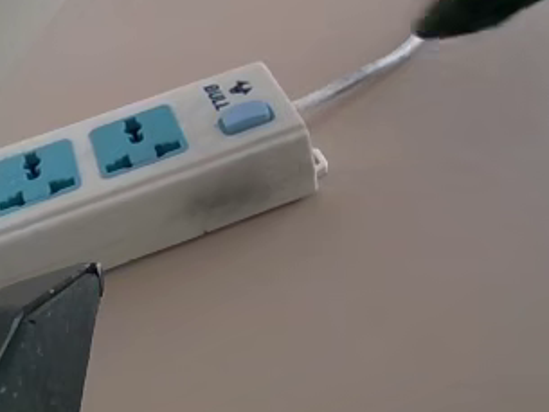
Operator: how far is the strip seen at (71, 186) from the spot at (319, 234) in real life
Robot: Approximately 9.9 cm.
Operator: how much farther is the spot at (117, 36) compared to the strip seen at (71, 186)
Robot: Approximately 14.4 cm.
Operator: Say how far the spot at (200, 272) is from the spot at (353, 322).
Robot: Approximately 6.5 cm.
